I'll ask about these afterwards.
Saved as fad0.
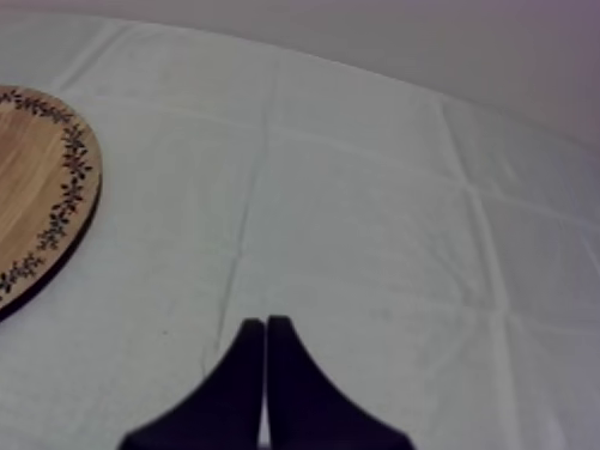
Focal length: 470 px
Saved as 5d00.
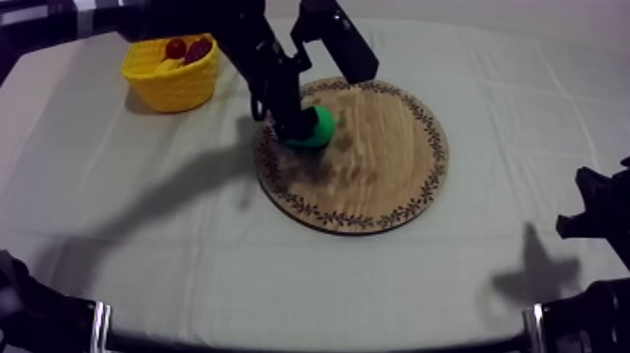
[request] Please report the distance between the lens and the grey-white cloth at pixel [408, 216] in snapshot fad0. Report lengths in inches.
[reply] 16.6
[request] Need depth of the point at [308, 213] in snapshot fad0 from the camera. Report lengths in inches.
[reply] 15.4
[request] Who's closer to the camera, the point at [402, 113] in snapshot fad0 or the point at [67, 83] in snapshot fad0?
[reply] point at [67, 83] in snapshot fad0
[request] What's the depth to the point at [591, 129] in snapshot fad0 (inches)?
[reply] 25.1
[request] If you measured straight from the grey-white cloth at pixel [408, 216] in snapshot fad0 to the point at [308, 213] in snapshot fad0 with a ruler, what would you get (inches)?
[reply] 3.9
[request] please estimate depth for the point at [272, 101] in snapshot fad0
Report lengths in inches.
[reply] 19.7
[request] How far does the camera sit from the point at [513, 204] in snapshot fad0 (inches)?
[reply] 19.1
